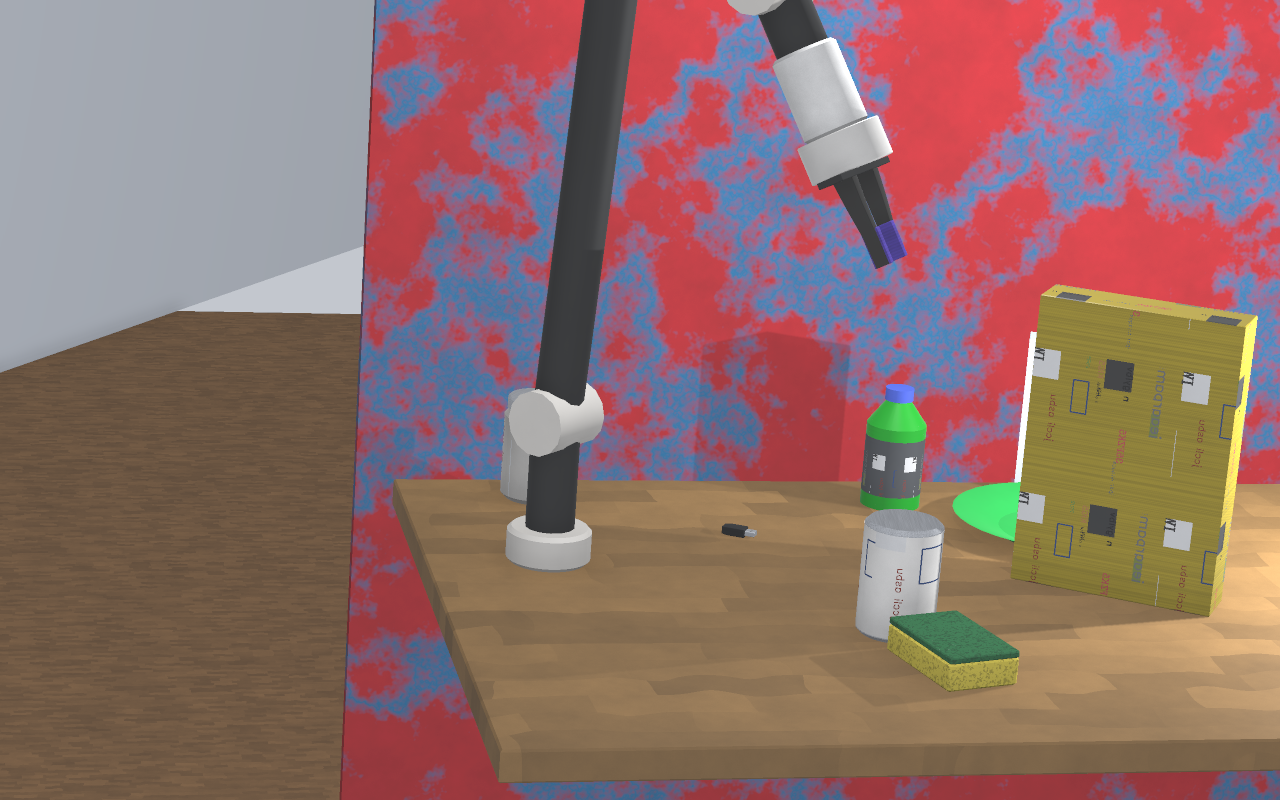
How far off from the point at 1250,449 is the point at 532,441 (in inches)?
44.60

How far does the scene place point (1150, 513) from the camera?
2.86m

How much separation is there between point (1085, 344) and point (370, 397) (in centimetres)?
89.1

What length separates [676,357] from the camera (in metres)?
3.41

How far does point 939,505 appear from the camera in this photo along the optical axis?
3154 millimetres

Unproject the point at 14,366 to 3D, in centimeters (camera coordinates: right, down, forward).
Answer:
(-143.1, -7.7, 674.6)

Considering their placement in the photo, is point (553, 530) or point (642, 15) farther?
point (642, 15)

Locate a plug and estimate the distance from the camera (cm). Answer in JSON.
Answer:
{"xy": [738, 530], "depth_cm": 299.9}

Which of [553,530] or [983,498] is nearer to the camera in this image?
[553,530]

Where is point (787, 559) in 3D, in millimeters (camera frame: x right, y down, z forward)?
(147, 159, 2944)

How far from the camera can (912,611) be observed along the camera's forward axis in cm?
271.7

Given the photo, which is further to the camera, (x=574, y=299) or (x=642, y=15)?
(x=642, y=15)

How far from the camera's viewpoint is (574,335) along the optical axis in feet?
9.20

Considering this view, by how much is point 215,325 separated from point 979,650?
481.3cm

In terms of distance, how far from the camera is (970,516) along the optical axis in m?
3.07

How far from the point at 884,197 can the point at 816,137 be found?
91 millimetres

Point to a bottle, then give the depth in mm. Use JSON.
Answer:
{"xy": [894, 452], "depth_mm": 3102}

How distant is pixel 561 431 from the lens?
2.81 m

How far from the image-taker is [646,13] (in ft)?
10.78
